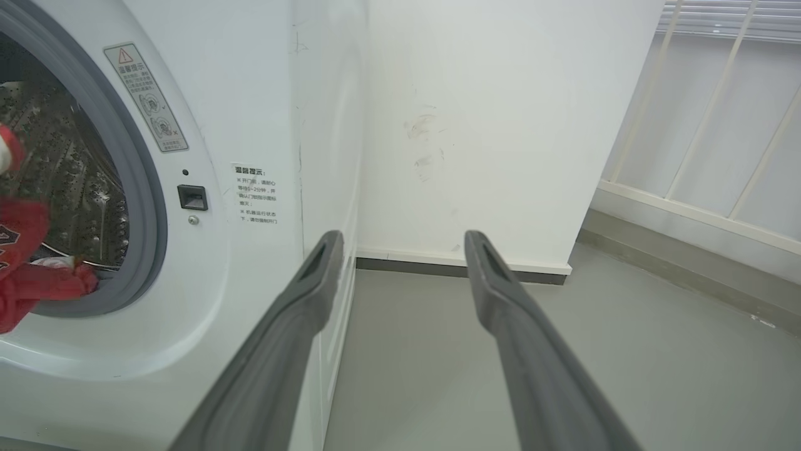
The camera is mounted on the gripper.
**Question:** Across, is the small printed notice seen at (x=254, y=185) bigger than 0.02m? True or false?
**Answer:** true

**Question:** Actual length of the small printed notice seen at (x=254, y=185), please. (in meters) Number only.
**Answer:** 0.050

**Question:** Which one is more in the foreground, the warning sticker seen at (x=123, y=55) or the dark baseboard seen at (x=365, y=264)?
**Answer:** warning sticker

